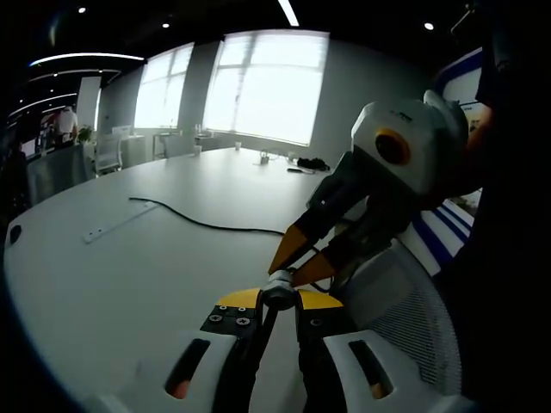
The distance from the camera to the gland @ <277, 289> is 10.3 centimetres.
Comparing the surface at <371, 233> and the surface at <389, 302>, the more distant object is the surface at <389, 302>.
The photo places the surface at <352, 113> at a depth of 199.0 centimetres.
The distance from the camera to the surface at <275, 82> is 224.8 centimetres.
